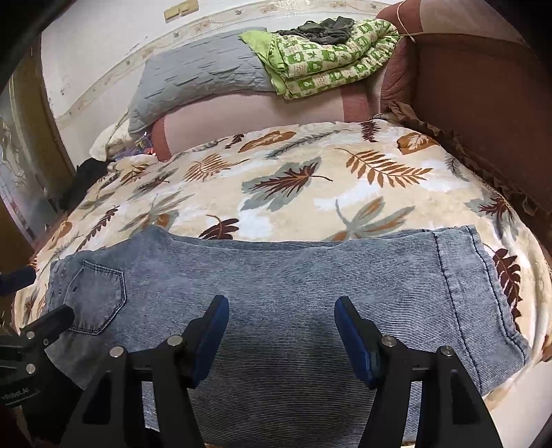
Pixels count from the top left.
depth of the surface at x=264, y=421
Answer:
Roughly 10.4 cm.
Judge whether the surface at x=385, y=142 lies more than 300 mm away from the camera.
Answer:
Yes.
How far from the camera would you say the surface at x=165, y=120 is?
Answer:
It's 60.4 cm away.
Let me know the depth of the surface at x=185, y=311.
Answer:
Roughly 18.2 cm.
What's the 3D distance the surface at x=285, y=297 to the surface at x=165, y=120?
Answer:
Somewhere around 78.8 cm.
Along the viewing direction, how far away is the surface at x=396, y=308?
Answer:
Somewhere near 13.9 cm.
